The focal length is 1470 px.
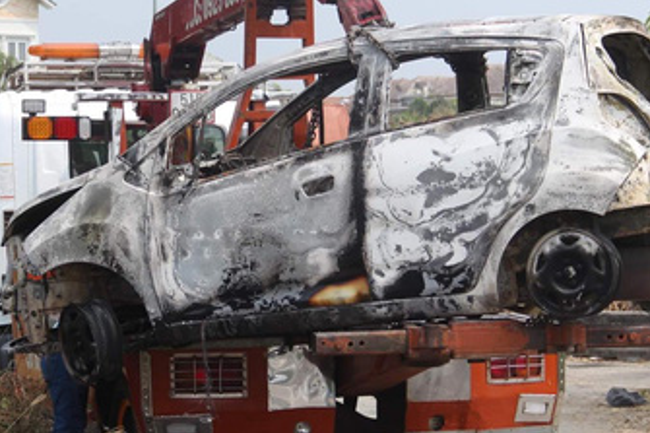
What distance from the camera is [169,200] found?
827 cm

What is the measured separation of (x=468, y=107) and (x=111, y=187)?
2144mm

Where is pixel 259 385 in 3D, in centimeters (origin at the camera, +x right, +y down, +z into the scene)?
(-37, 95, 831)

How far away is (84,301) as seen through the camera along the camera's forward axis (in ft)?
28.9

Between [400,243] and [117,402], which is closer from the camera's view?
[400,243]

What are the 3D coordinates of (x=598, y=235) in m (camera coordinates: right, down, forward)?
(1.35, 0.10, 7.25)

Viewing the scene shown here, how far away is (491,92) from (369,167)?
1.25 meters

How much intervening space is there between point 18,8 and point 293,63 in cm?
5886

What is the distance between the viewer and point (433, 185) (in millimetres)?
7484

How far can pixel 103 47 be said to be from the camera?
49.0 feet

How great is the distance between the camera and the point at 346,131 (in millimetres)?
8228

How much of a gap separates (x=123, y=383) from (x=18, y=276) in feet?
3.78

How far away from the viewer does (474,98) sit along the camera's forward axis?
8722 mm

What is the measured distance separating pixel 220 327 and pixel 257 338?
0.29m

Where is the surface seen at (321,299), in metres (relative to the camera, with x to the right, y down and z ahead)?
(-0.02, 0.44, 7.75)

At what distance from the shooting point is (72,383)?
8.88 meters

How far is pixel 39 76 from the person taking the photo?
14467mm

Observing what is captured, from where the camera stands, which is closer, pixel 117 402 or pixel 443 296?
pixel 443 296

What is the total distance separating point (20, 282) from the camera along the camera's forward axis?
30.8 feet

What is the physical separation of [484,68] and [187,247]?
2.02m

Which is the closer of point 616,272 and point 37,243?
point 616,272
